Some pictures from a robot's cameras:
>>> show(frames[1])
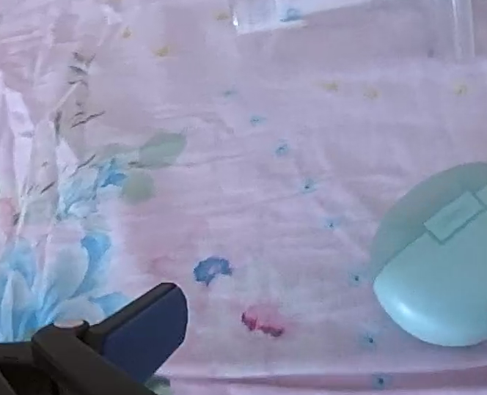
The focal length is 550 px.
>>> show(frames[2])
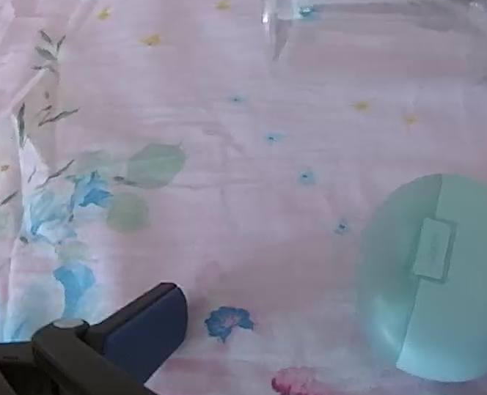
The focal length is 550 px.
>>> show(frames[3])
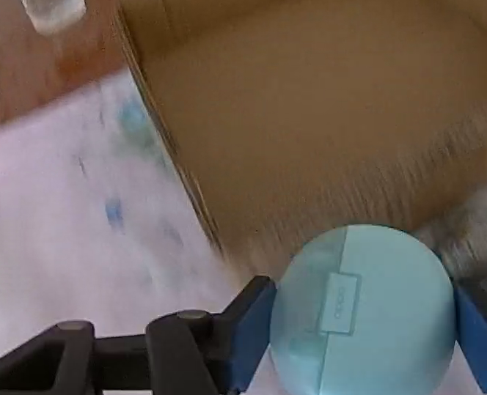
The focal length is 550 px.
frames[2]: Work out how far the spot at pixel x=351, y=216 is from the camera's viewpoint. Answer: 0.164 m.
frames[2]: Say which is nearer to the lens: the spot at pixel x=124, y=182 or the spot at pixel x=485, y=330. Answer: The spot at pixel x=485, y=330.
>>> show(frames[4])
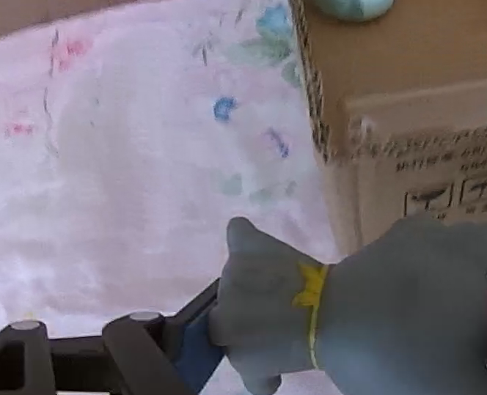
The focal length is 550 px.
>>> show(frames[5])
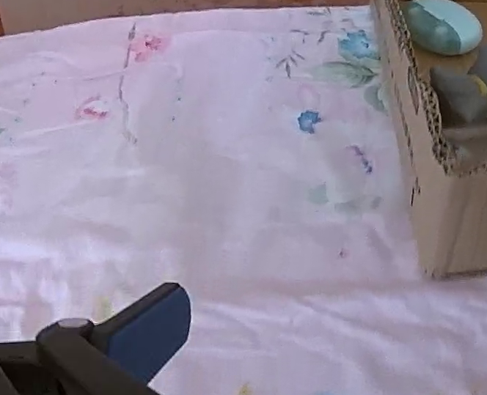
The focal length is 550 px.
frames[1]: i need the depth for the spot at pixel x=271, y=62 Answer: 0.232 m.
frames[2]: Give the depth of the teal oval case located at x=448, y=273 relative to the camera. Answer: 0.122 m.
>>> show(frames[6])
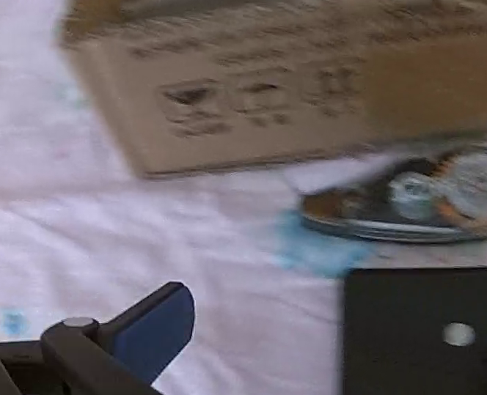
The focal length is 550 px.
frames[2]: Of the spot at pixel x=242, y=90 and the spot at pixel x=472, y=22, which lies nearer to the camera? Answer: The spot at pixel x=472, y=22.
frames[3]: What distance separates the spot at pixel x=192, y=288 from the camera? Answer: 0.314 m.
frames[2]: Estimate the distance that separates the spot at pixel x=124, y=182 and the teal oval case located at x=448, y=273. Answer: 0.111 m.
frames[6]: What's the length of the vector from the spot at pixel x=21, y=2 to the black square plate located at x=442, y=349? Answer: 0.307 m.
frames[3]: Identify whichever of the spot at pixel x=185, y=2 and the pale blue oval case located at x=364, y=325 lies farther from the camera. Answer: The spot at pixel x=185, y=2.
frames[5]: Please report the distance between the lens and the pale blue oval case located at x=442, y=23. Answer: 0.322 m.
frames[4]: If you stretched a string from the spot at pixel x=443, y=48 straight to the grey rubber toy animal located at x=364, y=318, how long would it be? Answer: 0.235 m.
